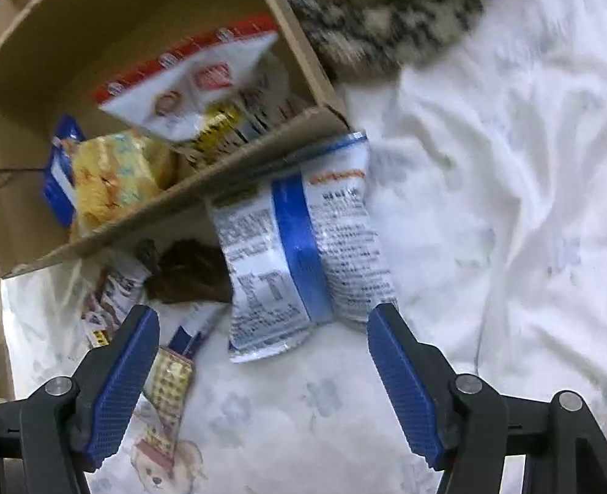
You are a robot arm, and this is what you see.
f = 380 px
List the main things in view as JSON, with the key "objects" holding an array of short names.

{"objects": ["cardboard box", "white packet with a blue stripe", "red and white packet", "yellow packet", "dark brown item", "patterned cloth", "speckled fuzzy item", "gripper fingers"]}

Which sits in front relative to the camera, pixel (240, 366) or pixel (317, 214)?

pixel (317, 214)

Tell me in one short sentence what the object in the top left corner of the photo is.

It is an open cardboard box with some packets in it.

Need to know if the point @ (309, 247) is further from the camera than pixel (108, 301).

no

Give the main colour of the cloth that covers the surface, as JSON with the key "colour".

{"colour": "white"}

Which has the larger depth value, pixel (51, 255) or pixel (103, 376)?

pixel (51, 255)

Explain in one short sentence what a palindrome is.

A palindrome is a word or phrase that reads the same forwards and backwards, such as "level".

